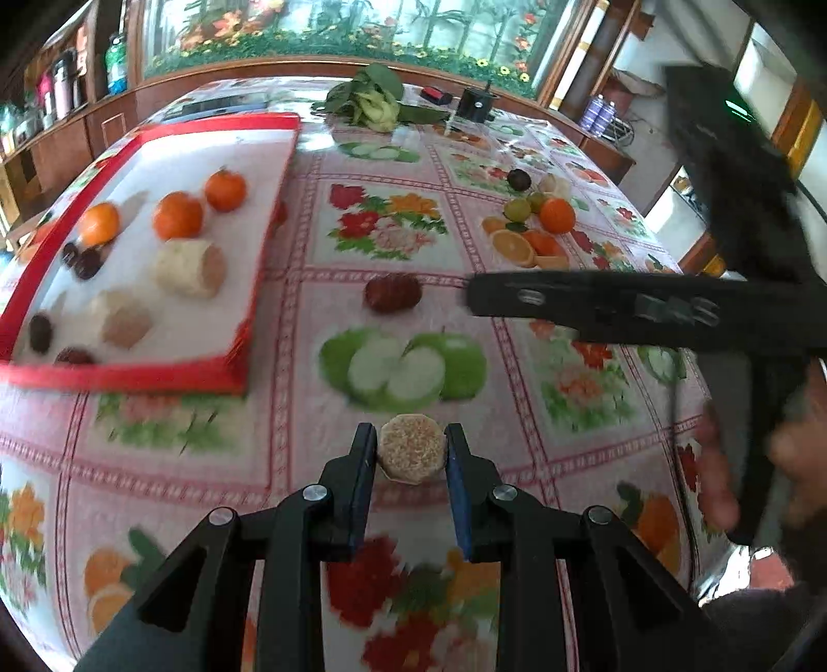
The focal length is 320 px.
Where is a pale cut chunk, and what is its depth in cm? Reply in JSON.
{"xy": [412, 448], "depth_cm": 10.3}
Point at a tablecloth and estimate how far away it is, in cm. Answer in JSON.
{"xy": [310, 464], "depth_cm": 12.1}
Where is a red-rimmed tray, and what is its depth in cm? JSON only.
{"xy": [155, 372], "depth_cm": 9.7}
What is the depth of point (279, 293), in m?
0.163
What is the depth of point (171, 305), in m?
0.138
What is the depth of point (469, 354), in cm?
17.2
